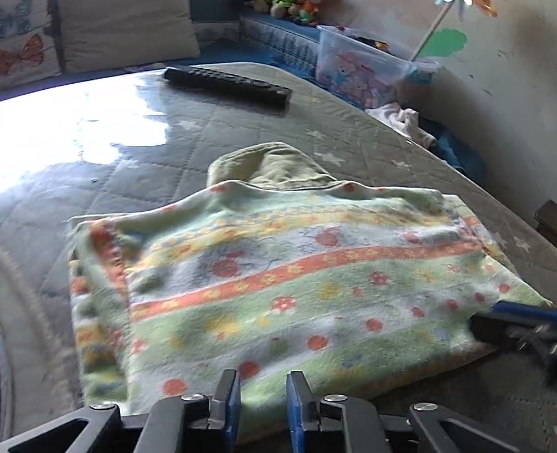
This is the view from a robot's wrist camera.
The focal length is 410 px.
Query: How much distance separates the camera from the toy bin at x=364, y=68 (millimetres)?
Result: 1440 millimetres
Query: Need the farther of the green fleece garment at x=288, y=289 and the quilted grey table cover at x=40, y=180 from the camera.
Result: the quilted grey table cover
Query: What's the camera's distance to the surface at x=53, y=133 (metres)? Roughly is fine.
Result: 0.35 metres
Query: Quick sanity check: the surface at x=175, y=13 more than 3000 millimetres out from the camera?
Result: no
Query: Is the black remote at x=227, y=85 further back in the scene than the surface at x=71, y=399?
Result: yes
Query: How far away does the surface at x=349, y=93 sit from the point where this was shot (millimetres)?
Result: 1531 millimetres
